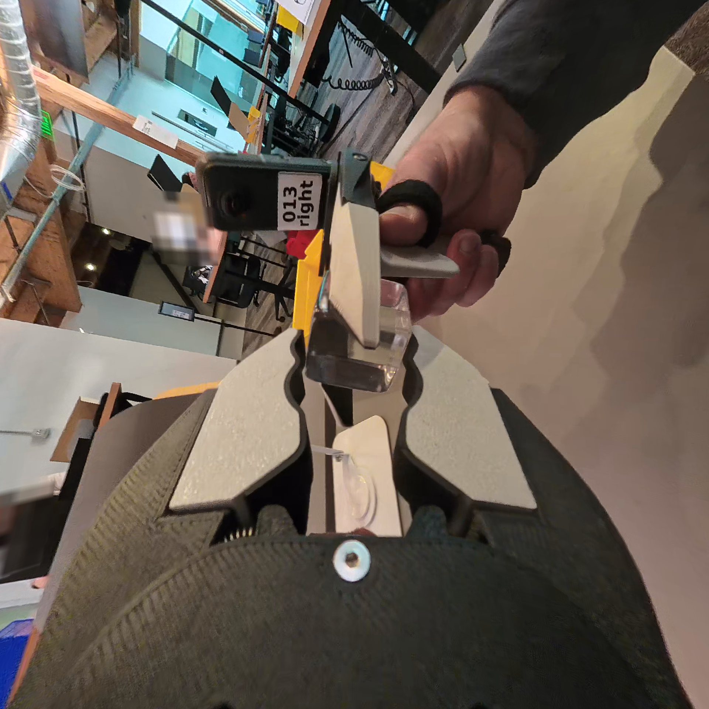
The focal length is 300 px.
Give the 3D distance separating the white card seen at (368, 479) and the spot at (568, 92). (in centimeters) Approximately 45.7 cm.
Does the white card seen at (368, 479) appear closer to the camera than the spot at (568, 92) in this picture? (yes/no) no
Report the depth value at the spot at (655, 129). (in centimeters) Around 24.3 cm.
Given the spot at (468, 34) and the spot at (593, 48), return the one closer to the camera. The spot at (593, 48) is the nearer one.
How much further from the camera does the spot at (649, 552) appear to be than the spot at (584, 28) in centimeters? by 3.9 cm
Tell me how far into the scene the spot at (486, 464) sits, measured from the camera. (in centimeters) It's roughly 6.9 cm from the lens.
